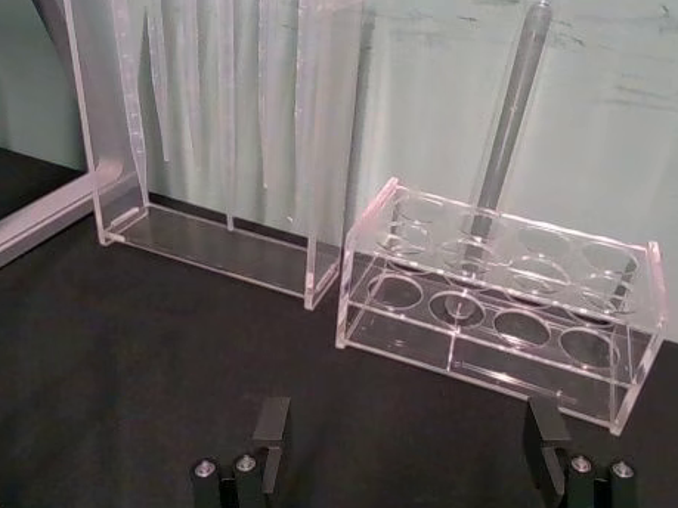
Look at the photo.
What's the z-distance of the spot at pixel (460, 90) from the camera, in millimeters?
322
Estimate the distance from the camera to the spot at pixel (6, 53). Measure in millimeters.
443
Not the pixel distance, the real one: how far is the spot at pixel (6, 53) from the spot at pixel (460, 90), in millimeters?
342
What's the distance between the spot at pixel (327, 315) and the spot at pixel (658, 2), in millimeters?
237
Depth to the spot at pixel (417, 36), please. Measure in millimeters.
317
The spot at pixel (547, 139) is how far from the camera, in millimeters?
316
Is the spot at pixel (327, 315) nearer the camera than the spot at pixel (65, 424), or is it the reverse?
spot at pixel (65, 424)
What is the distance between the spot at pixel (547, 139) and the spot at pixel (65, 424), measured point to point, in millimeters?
280
